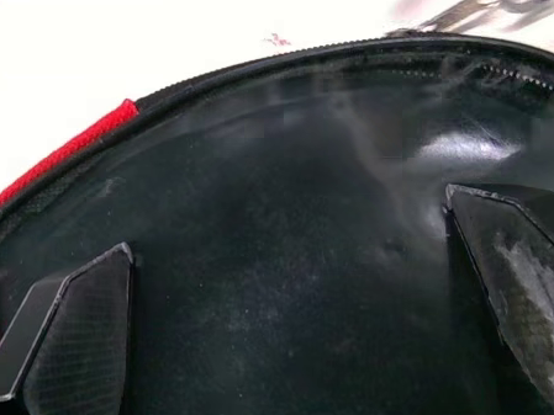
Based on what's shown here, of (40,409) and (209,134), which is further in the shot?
(209,134)

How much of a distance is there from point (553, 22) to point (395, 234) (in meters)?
0.087

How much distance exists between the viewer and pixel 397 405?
0.291ft

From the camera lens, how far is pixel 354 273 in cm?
10.2

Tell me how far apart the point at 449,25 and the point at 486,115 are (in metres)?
0.042

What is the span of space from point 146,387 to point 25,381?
1.43 inches

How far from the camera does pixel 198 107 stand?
0.119 meters

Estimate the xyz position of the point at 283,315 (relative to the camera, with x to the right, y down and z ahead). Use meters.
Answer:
(0.001, 0.022, 0.098)

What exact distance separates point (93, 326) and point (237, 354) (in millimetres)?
29

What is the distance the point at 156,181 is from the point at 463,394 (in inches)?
3.01

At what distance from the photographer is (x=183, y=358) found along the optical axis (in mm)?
94

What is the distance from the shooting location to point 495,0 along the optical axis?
5.79 inches

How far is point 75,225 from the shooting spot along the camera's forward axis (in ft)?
0.344

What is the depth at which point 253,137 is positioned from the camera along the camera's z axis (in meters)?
0.117

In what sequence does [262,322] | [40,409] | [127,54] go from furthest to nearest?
[127,54], [262,322], [40,409]

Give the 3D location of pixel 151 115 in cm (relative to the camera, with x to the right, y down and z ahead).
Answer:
(-3.0, -2.2, 11.5)

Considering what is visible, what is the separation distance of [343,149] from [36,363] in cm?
8.0

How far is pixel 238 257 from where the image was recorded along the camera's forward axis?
0.340 feet

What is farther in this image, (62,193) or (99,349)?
(62,193)

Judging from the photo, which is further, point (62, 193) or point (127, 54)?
point (127, 54)

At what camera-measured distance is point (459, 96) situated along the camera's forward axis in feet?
0.391

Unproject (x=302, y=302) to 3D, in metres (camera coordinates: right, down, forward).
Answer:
(0.005, 0.019, 0.099)

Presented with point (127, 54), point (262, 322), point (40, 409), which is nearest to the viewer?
point (40, 409)
